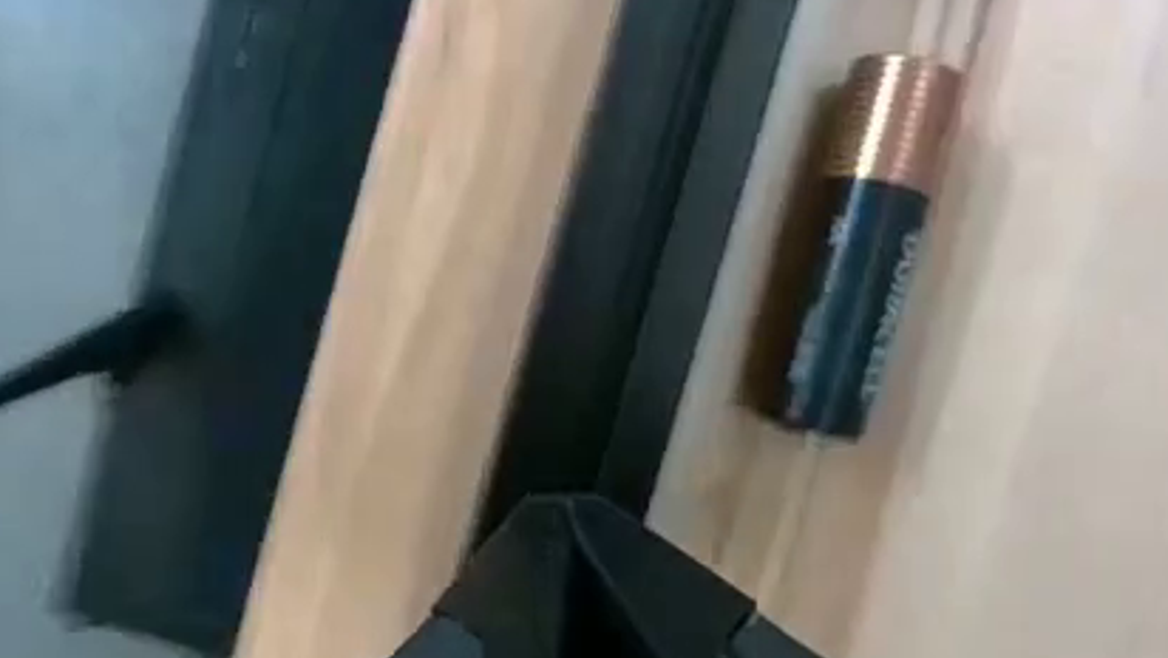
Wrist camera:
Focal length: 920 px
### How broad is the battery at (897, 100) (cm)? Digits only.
1.2

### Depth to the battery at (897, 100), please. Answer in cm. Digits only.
11.5

